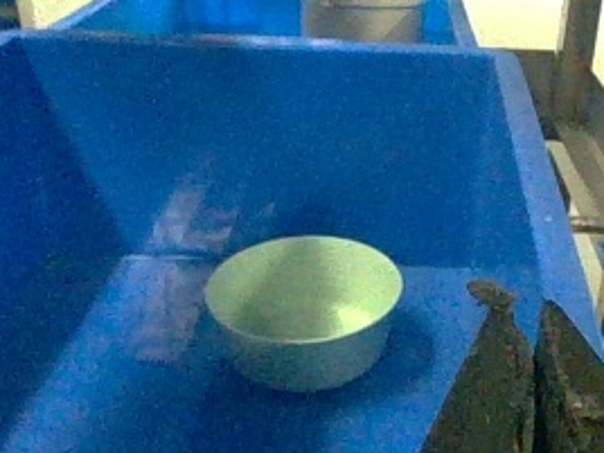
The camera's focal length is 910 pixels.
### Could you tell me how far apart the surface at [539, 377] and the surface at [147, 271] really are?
0.615 meters

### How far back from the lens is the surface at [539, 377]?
0.086 meters

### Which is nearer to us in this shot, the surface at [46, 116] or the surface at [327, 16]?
The surface at [46, 116]

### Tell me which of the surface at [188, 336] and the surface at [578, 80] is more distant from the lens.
The surface at [578, 80]

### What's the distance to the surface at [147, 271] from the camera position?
0.687 meters

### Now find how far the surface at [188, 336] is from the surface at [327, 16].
0.437 meters

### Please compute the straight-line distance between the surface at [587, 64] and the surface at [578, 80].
0.022 meters

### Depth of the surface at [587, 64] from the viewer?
0.966 meters

